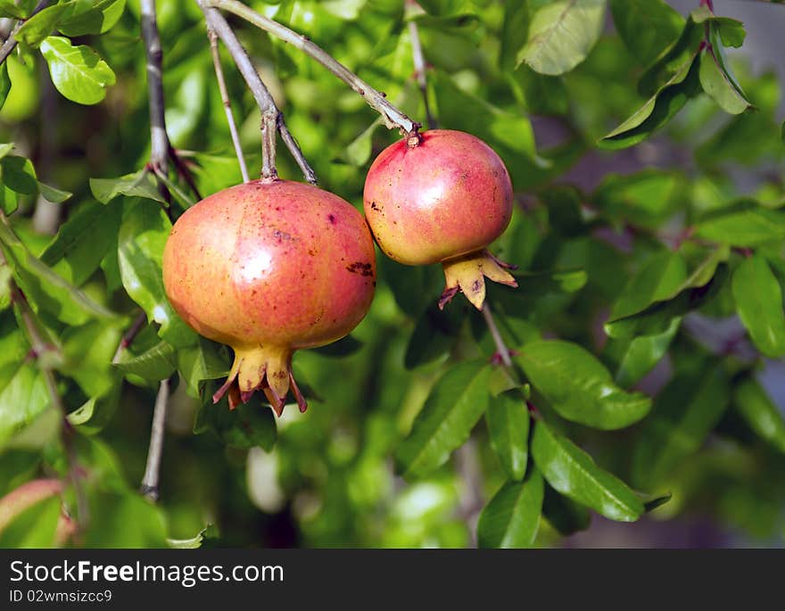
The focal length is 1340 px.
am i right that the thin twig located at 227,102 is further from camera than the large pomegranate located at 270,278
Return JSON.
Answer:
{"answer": true}
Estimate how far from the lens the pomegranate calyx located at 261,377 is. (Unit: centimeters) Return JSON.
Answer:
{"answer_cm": 52.9}
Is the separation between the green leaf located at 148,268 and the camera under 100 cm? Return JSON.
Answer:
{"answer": true}
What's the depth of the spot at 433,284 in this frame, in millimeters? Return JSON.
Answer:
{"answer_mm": 707}
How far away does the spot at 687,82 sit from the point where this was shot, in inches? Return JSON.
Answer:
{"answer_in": 23.8}
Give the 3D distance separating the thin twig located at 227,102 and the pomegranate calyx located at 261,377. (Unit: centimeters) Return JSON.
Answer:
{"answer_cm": 13.6}
